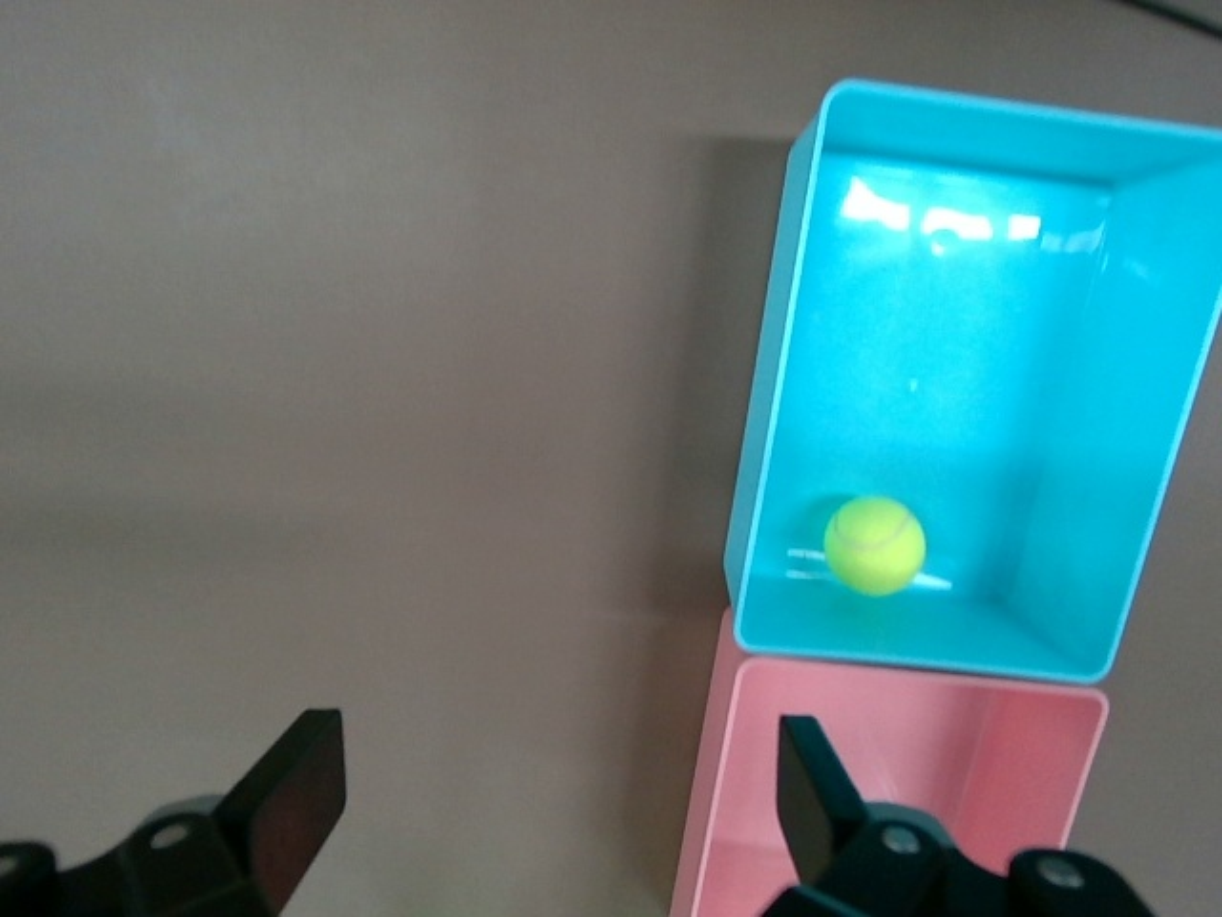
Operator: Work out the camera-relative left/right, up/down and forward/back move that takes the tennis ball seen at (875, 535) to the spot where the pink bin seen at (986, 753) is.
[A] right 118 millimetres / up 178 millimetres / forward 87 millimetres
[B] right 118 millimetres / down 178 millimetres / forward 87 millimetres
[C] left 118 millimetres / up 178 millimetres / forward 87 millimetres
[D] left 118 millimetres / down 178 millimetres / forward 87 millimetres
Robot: [B]
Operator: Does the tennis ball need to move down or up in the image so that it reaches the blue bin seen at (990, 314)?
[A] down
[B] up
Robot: [B]
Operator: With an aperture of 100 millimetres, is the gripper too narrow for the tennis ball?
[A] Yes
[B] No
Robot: [B]
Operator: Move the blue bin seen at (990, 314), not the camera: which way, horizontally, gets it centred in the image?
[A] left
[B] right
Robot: [A]
